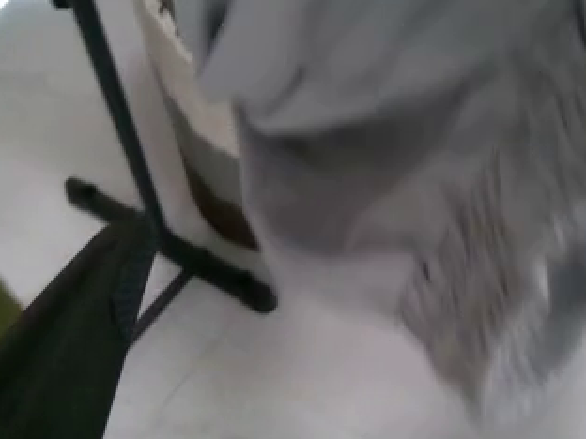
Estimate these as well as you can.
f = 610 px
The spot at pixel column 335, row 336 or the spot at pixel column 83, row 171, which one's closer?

the spot at pixel column 335, row 336

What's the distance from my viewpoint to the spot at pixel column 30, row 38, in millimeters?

1238mm

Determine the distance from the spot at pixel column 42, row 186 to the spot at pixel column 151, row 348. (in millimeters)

353mm

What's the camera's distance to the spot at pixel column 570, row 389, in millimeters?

811mm

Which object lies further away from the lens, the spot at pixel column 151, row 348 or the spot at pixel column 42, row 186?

the spot at pixel column 42, row 186

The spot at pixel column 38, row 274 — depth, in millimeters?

928mm

